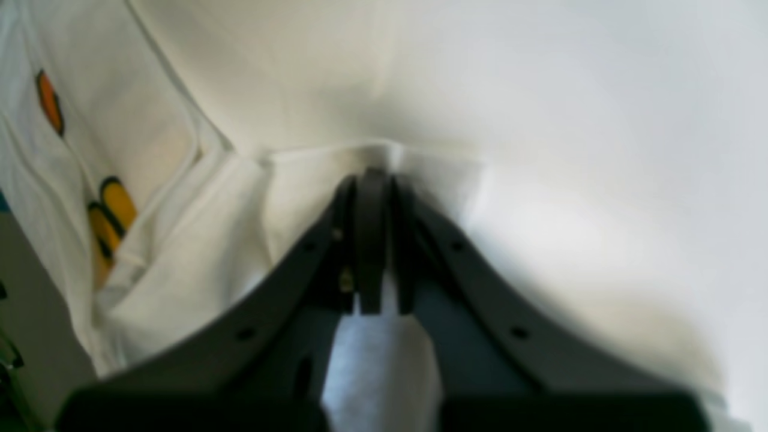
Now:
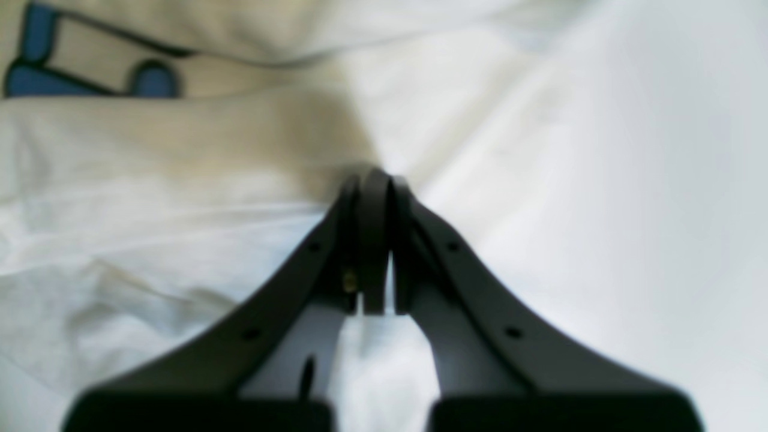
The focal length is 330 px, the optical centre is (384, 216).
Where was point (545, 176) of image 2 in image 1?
out of view
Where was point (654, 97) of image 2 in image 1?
out of view
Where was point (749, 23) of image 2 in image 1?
out of view
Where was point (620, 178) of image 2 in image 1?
out of view
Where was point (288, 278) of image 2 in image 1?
on the gripper
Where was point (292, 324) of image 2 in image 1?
on the gripper
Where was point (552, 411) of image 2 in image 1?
on the gripper
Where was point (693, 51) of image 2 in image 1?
out of view
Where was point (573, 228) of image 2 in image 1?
out of view
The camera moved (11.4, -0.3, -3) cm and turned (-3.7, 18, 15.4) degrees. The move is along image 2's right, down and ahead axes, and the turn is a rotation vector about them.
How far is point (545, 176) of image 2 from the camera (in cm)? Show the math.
Match in image 1: out of view, so can't triangulate
Depth ≈ 13.3 cm
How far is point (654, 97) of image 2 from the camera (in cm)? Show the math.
Match in image 1: out of view, so can't triangulate
Depth ≈ 12.6 cm
